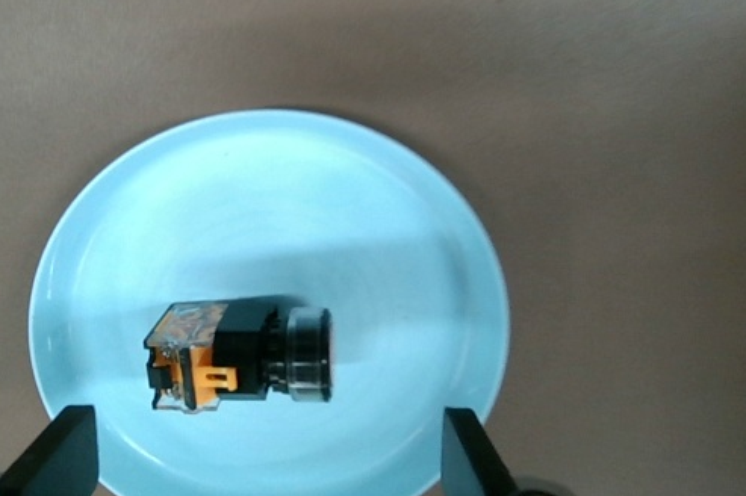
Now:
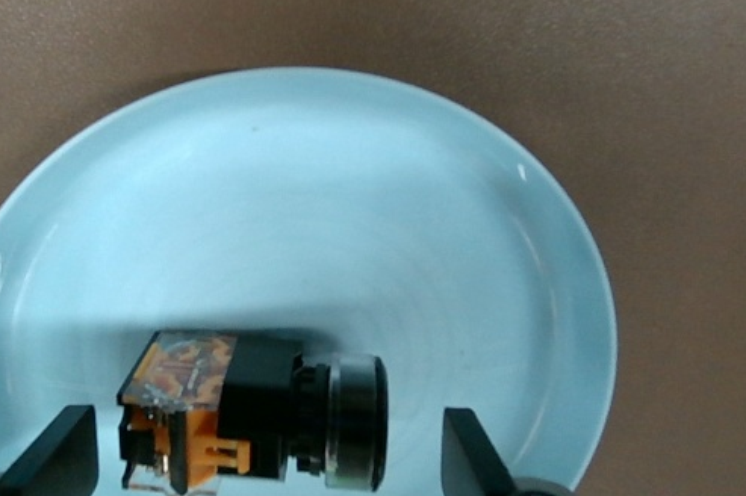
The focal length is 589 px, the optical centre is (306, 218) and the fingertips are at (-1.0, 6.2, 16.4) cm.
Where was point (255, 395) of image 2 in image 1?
[237, 336]
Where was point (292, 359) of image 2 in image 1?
[267, 314]
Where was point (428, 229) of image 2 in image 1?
[361, 216]
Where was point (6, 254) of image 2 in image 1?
[63, 257]
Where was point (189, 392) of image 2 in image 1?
[192, 337]
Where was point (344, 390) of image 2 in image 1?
[298, 331]
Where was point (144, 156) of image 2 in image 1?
[151, 180]
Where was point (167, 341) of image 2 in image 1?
[179, 309]
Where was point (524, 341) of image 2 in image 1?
[444, 294]
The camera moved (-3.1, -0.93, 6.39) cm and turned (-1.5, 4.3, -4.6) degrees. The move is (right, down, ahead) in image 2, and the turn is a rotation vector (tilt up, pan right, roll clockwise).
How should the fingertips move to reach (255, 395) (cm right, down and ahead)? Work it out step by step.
Same point in image 1: (237, 336)
Lens distortion: small
Without the rotation = (237, 336) rotated by (1.5, -4.3, 4.6) degrees = (183, 314)
Parallax in y = 314 - 395 = -81 px
Pixels from centre = 314 - 218 = 96 px
Depth = (focal length * move down - pixels from centre * move ahead) / parallax = (589 * (-0.93) - 96 * 6.39) / (-81) = (-547.77 - 613.44) / (-81) = -1161.21 / (-81) = 14.3 cm
Right of the camera = (x - centre x) * depth / focal length = (255 - 306) * 14.3 / 589 = -1.2 cm
Down from the camera = (y - centre y) * depth / focal length = (395 - 218) * 14.3 / 589 = 4.3 cm
From the fingertips = (right, down, depth) - fingertips = (-1.2, 4.3, 14.3) - (-1.0, 6.2, 16.4) = (-0.2, -1.9, -2.1) cm
Would closing now pinch that exact spot? no
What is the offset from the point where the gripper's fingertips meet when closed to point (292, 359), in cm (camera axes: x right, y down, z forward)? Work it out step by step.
Same point in image 1: (267, 314)
Lens distortion: small
Without the rotation = (267, 314) rotated by (1.5, -4.3, 4.6) degrees = (216, 294)
Parallax in x = 216 - 292 = -76 px
Pixels from centre = 216 - 306 = -90 px
Depth = (focal length * move right - pixels from centre * move ahead) / parallax = (589 * (-3.1) - (-90) * 6.39) / (-76) = (-1825.9 - (-575.1)) / (-76) = -1250.8 / (-76) = 16.5 cm
Right of the camera = (x - centre x) * depth / focal length = (292 - 306) * 16.5 / 589 = -0.4 cm
Down from the camera = (y - centre y) * depth / focal length = (359 - 218) * 16.5 / 589 = 3.9 cm
From the fingertips = (right, down, depth) - fingertips = (-0.4, 3.9, 16.5) - (-1.0, 6.2, 16.4) = (0.6, -2.3, 0.1) cm
Would closing now pinch that exact spot? no
